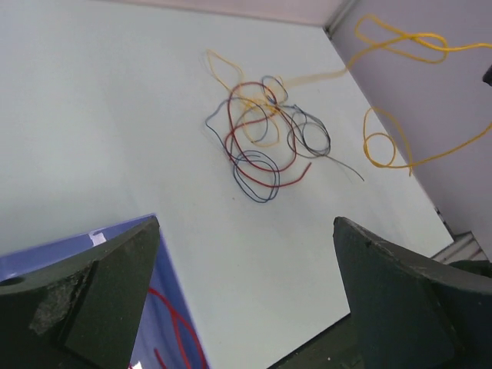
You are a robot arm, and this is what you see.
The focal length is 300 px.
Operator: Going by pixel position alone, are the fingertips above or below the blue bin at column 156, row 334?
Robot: In the image, the fingertips are above the blue bin at column 156, row 334.
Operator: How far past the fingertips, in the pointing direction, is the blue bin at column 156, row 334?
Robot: 13 mm in the pointing direction.
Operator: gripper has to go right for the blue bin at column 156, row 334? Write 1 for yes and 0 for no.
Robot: 0
